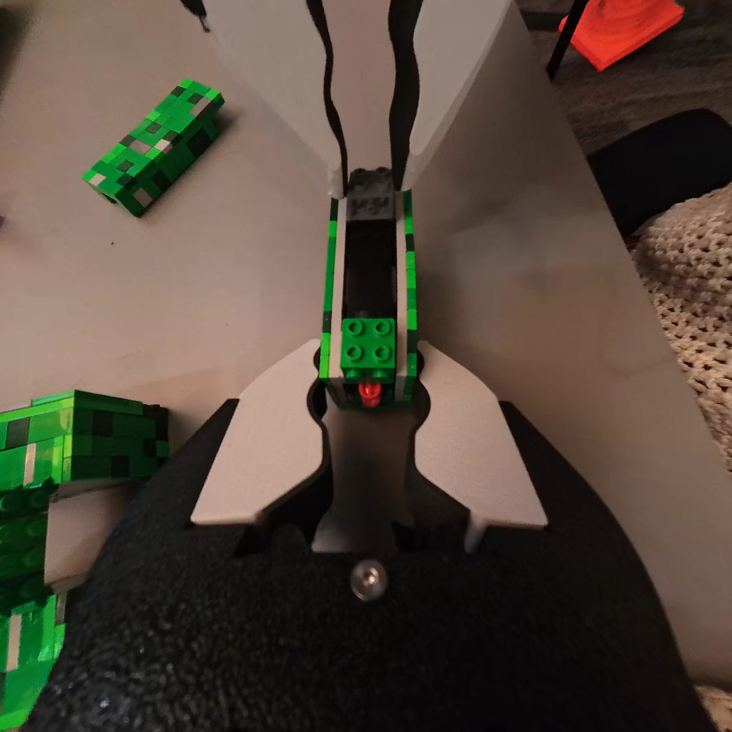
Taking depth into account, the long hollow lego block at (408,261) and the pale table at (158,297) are 15.1 centimeters apart.
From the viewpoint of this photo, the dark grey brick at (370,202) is 11.1 centimeters away.
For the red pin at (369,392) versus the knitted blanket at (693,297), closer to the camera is the red pin.
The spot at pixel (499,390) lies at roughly 14.8 centimeters from the camera.
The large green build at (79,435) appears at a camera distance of 10.9 centimeters.
